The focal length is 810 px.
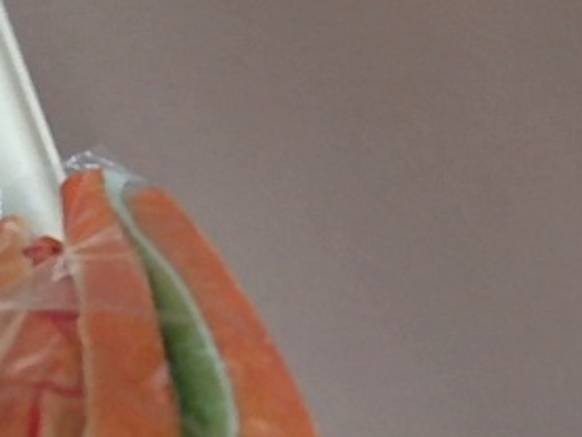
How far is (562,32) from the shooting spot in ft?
1.235

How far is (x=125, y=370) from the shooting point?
0.379 ft

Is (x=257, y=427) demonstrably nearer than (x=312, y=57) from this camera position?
Yes

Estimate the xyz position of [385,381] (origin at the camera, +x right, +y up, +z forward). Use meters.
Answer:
(0.037, -0.064, 0.322)

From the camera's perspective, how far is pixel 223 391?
0.115 m

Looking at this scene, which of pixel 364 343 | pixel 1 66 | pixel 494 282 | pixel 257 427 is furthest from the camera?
pixel 494 282

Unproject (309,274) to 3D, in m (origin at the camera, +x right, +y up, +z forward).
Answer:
(0.007, -0.022, 0.318)

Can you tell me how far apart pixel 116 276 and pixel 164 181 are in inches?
6.76

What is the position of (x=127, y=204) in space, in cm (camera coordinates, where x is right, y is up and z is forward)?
(-3.3, 0.3, 16.2)

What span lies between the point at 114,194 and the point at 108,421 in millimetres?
70

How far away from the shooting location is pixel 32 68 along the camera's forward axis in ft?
0.969

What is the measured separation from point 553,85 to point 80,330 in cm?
29.8

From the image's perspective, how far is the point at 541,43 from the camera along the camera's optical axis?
372 mm

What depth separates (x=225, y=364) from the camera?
0.395ft

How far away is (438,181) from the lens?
34.4 cm

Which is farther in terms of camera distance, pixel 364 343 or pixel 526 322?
pixel 526 322

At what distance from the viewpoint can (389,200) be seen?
33.5 centimetres

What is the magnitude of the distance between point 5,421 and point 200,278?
43 millimetres

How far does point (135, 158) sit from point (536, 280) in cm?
17.6

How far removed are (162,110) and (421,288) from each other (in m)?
0.125

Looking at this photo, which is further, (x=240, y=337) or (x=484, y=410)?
(x=484, y=410)

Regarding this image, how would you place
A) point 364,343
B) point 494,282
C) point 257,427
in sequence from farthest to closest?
point 494,282 > point 364,343 > point 257,427

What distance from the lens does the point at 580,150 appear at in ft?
1.213
